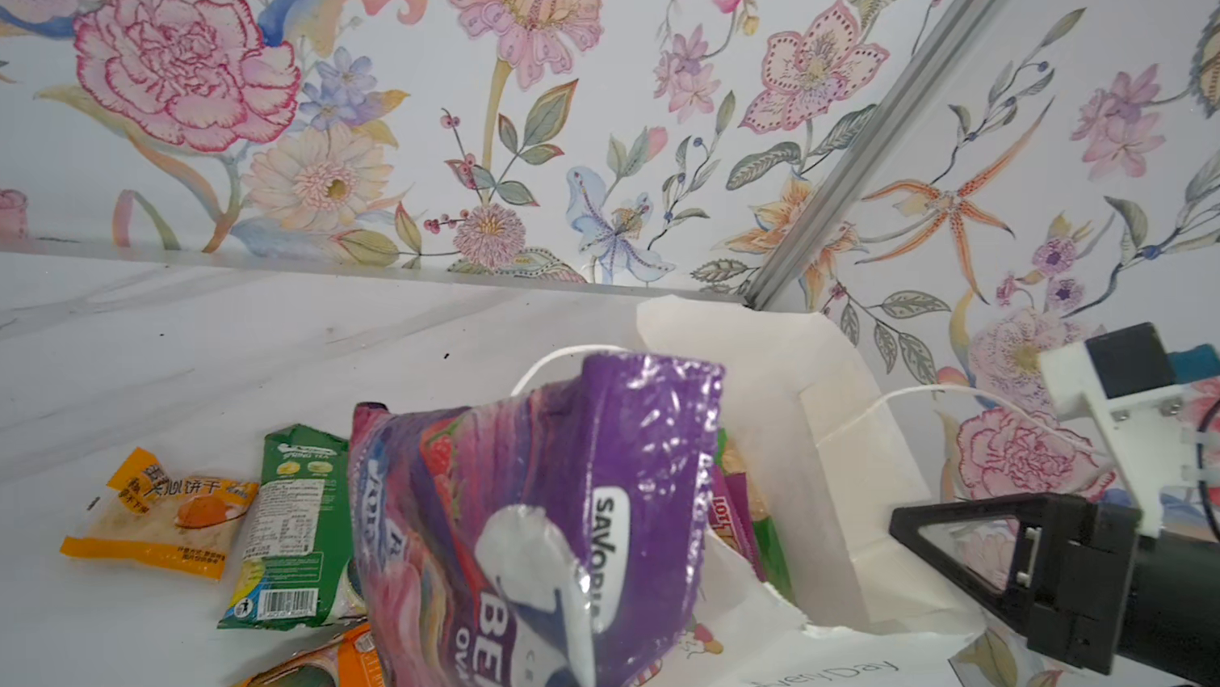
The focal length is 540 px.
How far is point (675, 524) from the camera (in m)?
0.095
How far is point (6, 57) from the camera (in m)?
0.418
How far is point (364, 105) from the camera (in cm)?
53.0
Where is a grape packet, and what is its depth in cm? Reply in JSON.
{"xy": [530, 505], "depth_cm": 9.7}
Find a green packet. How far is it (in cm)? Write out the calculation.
Pixel: (298, 555)
Edge pixels: (273, 433), (292, 626)
Span in pixels = √((292 − 273)² + (626 − 433)²) = 194 px
Actual span ≈ 15.4 cm
Depth = focal length × actual span ÷ span in pixels = 540 × 15.4 ÷ 194 = 42.9 cm
